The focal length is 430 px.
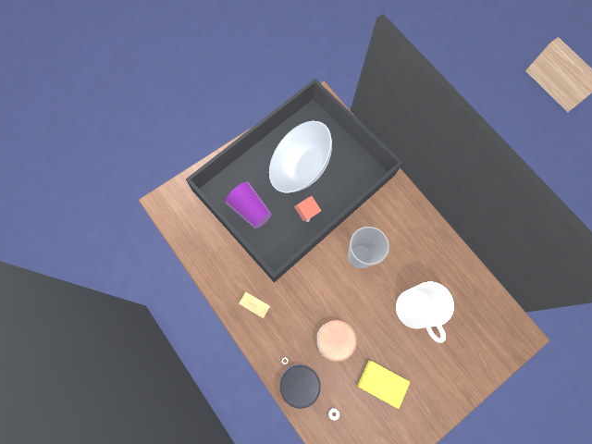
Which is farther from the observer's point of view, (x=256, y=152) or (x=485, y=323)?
(x=256, y=152)

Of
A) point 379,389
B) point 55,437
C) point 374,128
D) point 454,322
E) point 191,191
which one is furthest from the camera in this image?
point 374,128

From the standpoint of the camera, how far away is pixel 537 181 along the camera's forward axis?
0.943 m

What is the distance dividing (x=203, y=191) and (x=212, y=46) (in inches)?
58.25

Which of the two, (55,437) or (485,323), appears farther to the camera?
(485,323)

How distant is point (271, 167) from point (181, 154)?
113.7cm

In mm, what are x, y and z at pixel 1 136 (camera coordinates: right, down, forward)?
(-1418, -412, 2045)

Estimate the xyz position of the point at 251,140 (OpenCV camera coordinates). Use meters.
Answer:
(-0.109, -0.198, 1.031)

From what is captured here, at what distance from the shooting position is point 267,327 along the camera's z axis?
94.6 cm

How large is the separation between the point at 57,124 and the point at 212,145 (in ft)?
2.500

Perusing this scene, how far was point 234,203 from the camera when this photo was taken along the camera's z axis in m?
0.962

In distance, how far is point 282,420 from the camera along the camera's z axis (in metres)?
1.733

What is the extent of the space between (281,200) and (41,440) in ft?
2.123

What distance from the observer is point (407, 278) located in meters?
0.988

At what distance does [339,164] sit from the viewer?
1.060 meters

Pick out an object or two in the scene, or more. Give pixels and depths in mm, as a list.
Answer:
- can (336, 340): 909 mm
- block (307, 208): 968 mm
- sponge (383, 384): 890 mm
- cup (248, 204): 954 mm

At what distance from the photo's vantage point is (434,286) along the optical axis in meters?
0.894

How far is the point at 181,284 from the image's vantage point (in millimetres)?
1874
